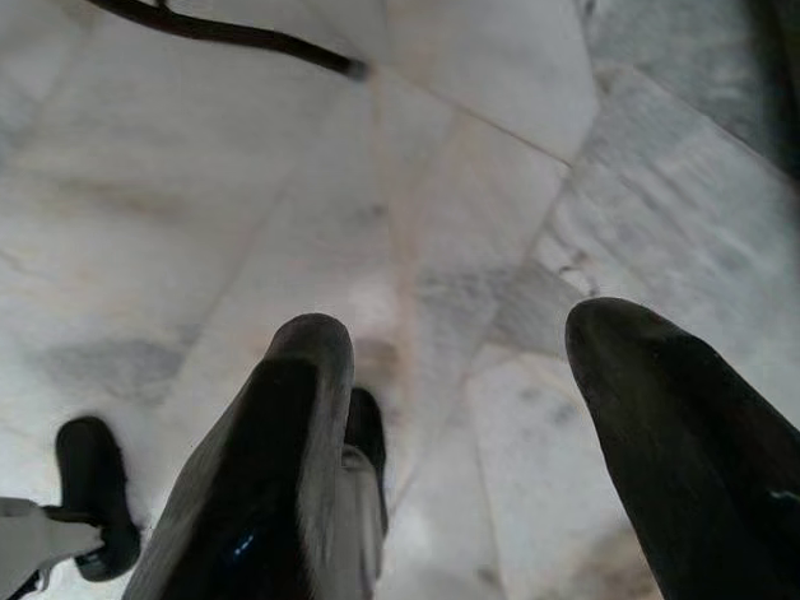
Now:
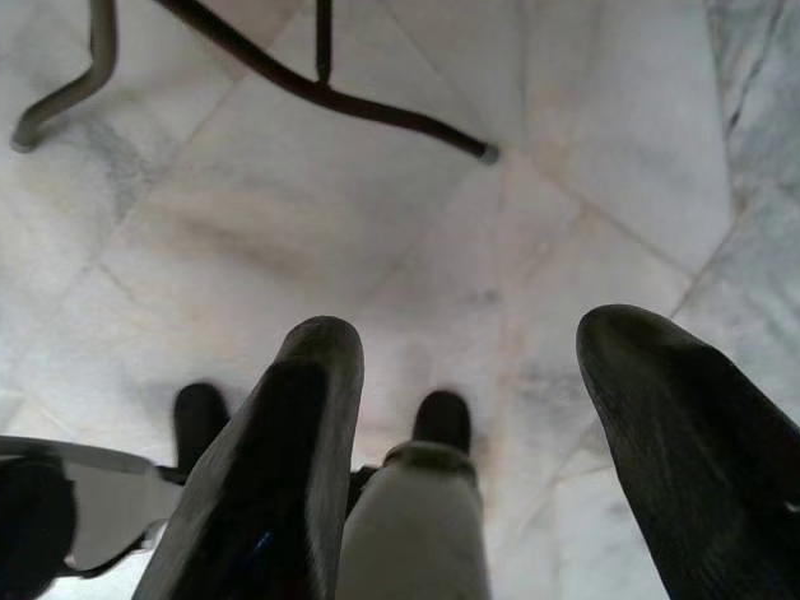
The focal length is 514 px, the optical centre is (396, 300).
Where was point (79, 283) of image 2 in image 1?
out of view
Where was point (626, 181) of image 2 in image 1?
[494, 80]
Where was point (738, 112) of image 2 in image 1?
[592, 1]
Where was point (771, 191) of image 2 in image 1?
[631, 72]
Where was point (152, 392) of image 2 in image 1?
[53, 358]
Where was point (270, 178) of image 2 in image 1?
[140, 125]
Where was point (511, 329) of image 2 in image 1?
[402, 239]
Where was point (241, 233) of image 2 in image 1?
[119, 185]
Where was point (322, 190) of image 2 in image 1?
[195, 129]
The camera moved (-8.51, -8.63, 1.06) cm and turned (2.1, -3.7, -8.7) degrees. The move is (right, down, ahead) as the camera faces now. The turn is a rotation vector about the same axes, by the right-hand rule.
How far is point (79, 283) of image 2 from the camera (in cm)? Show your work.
In image 1: out of view, so can't triangulate
Depth ≈ 68.1 cm
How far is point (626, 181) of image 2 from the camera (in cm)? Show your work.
In image 1: (494, 80)
Lens distortion: small
Corrected for the turn = (494, 80) rotated by (-2.1, 3.7, 8.7) degrees = (558, 118)
Shift in x = 558 - 626 = -68 px
Pixels from centre = 558 - 396 = 162 px
Depth = (focal length * move right - pixels from centre * move ahead) / shift = (514 * (-8.51) - 162 * 1.06) / (-68) = (-4374.14 - 171.72) / (-68) = -4545.86 / (-68) = 66.9 cm
